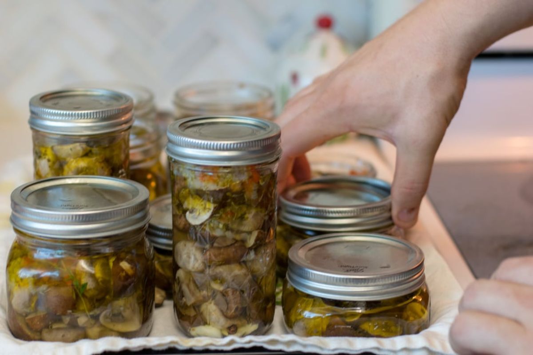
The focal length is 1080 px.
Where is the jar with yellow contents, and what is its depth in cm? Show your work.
Pixel: (355, 287)
Opposite edges: (284, 285), (427, 288)
Span in the image = √((427 - 284)² + (288 - 285)²) = 143 px
True span ≈ 9.2 cm
Depth = focal length × true span / span in the image = 1080 × 9.2 / 143 = 69.5 cm
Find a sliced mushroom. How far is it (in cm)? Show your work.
Pixel: (218, 317)
Opposite edges: (200, 308), (240, 325)
Span in the image = √((240 - 200)² + (325 - 308)²) = 43 px
True span ≈ 2.8 cm
Depth = focal length × true span / span in the image = 1080 × 2.8 / 43 = 70.3 cm
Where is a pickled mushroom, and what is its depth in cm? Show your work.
Pixel: (87, 167)
Opposite edges: (63, 167), (110, 167)
Span in the image = 110 - 63 = 47 px
True span ≈ 3.3 cm
Depth = focal length × true span / span in the image = 1080 × 3.3 / 47 = 75.8 cm
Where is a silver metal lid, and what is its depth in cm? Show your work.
Pixel: (80, 207)
Opposite edges: (11, 209), (148, 205)
Span in the image = √((148 - 11)² + (209 - 205)²) = 137 px
True span ≈ 8.6 cm
Depth = focal length × true span / span in the image = 1080 × 8.6 / 137 = 67.8 cm
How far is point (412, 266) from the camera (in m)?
0.70
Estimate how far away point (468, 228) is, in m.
0.98
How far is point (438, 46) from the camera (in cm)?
77.3
